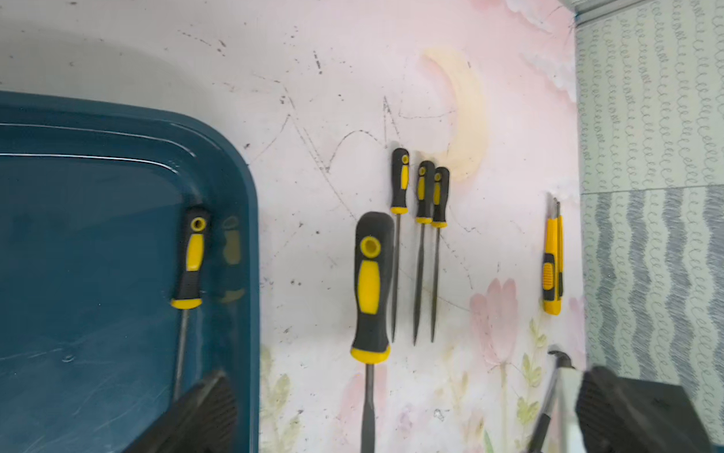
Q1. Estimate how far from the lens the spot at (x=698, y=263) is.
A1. Roughly 22.3 in

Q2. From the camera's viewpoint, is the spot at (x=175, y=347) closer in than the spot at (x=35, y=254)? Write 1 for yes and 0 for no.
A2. 0

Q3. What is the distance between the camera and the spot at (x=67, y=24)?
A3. Roughly 9.6 in

